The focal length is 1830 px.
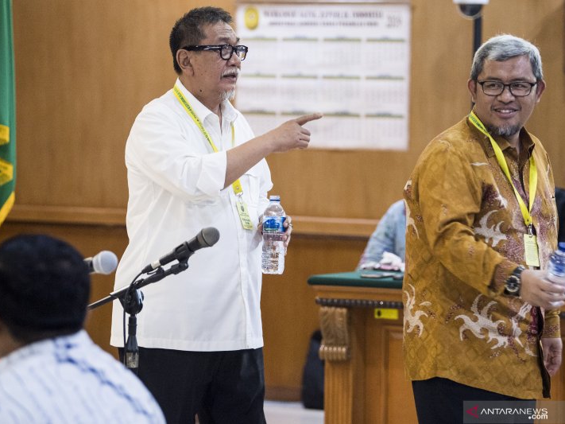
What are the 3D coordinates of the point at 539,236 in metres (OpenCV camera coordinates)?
(0.67, 0.06, 4.74)

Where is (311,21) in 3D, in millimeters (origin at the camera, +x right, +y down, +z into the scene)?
(176, -1169, 11243)

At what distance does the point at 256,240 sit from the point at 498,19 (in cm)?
548

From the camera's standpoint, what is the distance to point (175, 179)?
5.14m

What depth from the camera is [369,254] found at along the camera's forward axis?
10252 mm

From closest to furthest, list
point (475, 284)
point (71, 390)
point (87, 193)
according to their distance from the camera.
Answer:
point (71, 390), point (475, 284), point (87, 193)

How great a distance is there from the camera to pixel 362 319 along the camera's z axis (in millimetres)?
8173

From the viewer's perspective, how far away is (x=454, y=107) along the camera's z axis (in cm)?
1092

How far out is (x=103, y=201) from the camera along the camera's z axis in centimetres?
1185

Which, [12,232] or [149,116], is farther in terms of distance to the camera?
[12,232]

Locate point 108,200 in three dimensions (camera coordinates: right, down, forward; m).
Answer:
(-1.13, -0.07, 11.83)

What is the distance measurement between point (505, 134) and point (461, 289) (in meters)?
0.45

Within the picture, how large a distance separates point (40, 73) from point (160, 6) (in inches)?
38.5

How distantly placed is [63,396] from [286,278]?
8623mm

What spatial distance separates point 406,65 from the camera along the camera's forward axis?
11050 millimetres

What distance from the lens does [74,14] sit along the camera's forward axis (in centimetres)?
1179

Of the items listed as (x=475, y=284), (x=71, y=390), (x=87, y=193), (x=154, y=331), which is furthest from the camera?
(x=87, y=193)

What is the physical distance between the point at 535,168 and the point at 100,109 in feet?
23.5

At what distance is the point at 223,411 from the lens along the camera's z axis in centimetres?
549

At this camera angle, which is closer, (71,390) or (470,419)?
(71,390)

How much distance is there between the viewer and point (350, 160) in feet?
36.9

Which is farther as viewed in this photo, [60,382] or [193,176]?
[193,176]

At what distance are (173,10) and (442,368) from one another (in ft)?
23.7
